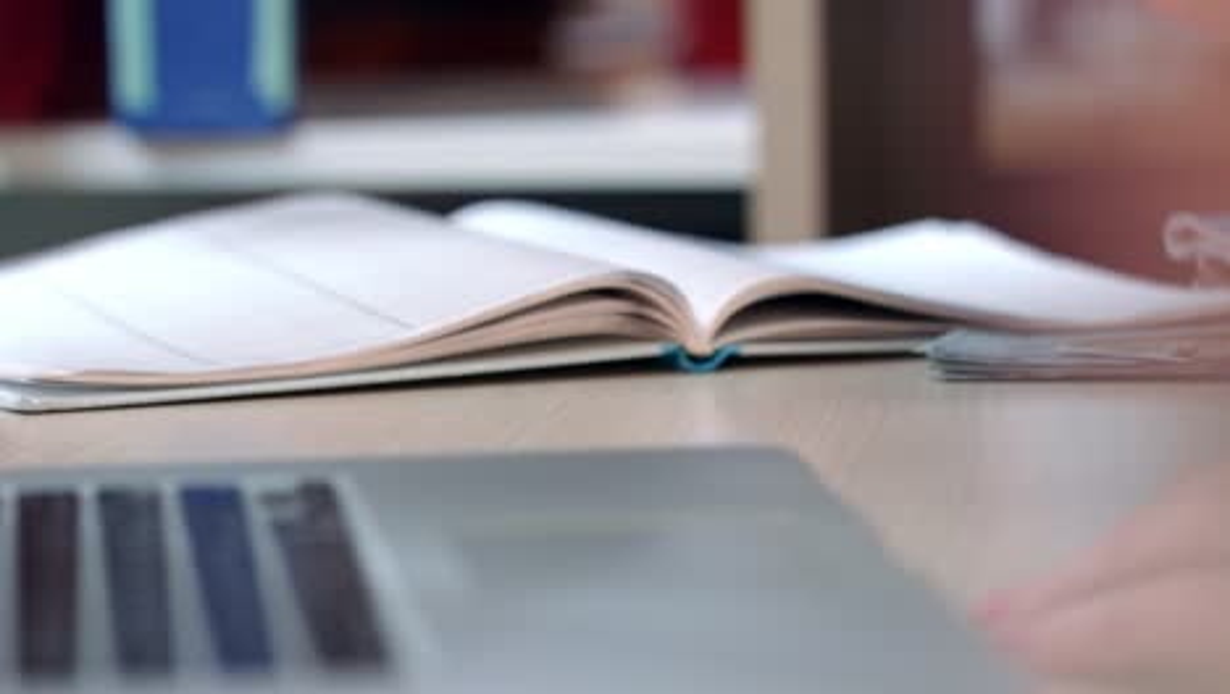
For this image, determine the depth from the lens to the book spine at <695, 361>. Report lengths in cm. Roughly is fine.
83 cm.

